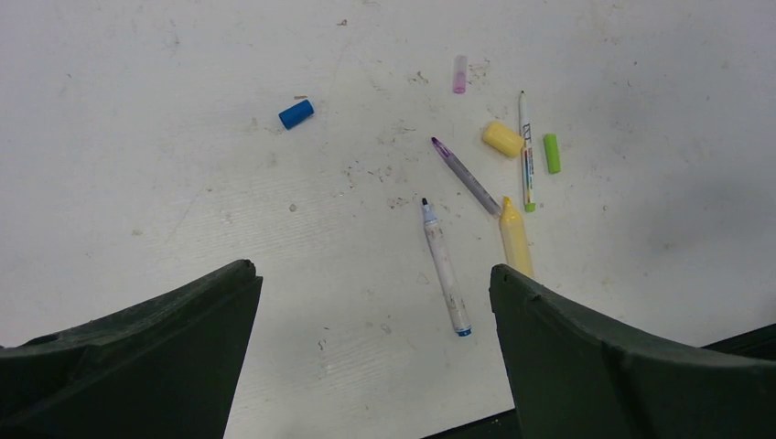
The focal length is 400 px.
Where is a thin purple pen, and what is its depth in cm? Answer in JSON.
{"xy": [466, 176], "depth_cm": 40.3}
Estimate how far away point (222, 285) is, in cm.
11.6
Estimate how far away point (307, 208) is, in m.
0.378
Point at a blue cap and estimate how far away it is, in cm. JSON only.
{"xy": [295, 112], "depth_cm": 37.4}
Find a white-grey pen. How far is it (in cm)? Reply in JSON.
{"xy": [445, 267], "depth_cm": 38.5}
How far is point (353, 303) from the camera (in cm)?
37.6
